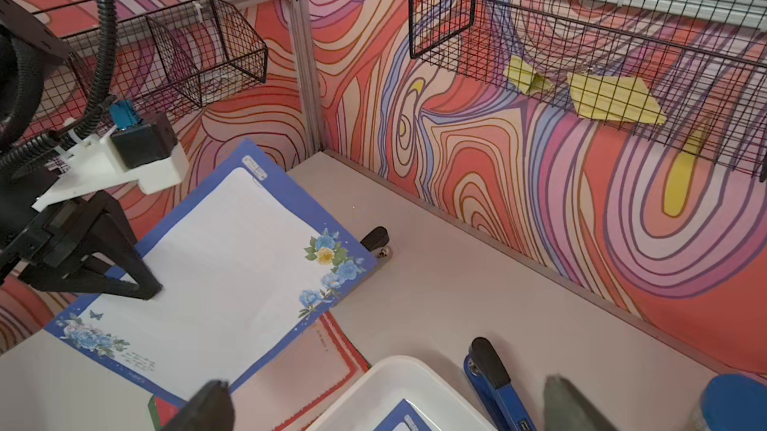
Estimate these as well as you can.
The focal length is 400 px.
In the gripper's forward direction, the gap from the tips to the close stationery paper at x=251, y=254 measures 225 mm.
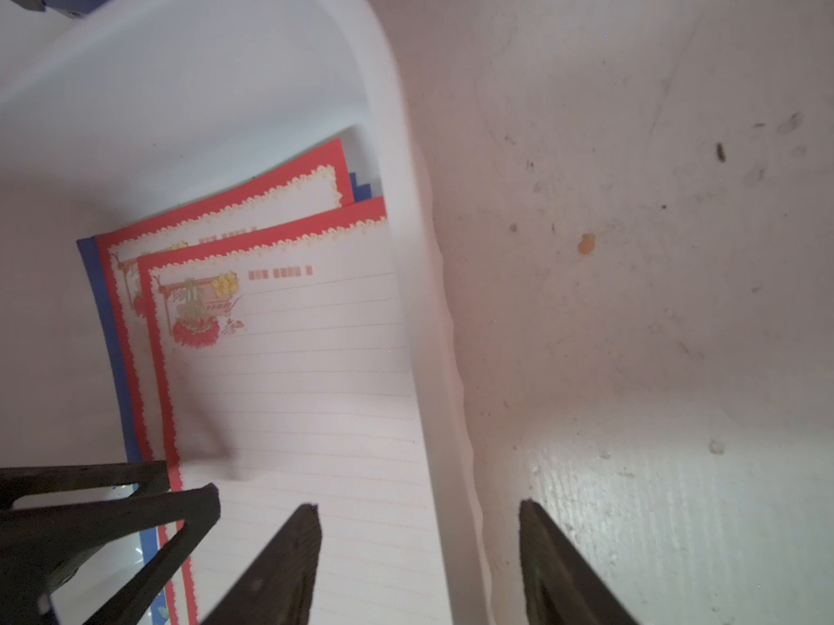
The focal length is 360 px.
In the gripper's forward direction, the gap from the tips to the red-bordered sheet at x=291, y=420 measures 74 mm.
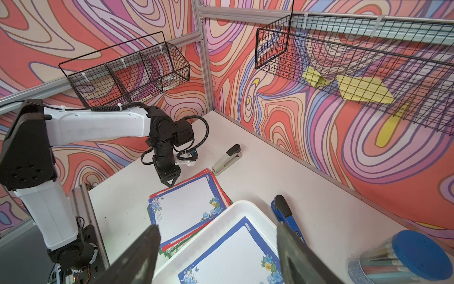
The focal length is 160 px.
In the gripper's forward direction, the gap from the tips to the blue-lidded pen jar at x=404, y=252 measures 106 mm.
